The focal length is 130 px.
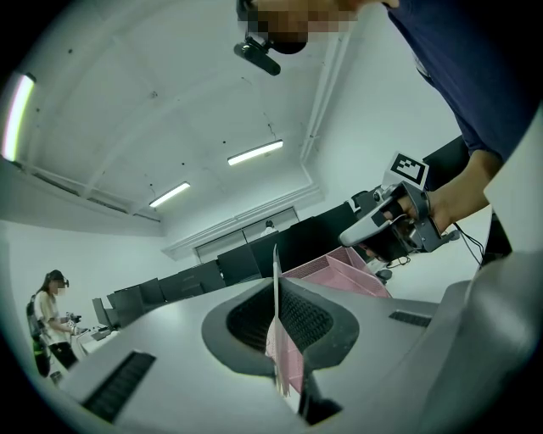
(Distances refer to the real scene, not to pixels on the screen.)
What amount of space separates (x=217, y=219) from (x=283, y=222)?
76.07 inches

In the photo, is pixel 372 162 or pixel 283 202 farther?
pixel 283 202

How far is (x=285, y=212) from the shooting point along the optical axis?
3.808m

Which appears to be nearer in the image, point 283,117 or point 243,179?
point 283,117

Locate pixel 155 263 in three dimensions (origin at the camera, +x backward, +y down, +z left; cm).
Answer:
(-263.8, 125.5, 313.8)

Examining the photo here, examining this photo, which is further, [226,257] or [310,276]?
[226,257]

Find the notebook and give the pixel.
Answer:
(277, 339)

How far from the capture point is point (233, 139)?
238.5 cm

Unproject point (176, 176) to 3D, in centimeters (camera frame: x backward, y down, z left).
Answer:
(-257.7, -96.0, 227.2)

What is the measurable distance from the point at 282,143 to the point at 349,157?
134.7 centimetres

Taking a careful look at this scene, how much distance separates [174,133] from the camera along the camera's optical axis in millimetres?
1626

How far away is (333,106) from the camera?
71.21 inches

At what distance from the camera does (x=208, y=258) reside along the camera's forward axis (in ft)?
11.899

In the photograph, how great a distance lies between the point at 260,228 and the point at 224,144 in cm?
238.9

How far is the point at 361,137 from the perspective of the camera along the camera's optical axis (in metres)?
1.671

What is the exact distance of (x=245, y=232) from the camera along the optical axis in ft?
12.177

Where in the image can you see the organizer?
(338, 268)

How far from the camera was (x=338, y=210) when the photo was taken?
0.563 meters

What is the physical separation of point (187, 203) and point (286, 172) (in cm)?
316.1
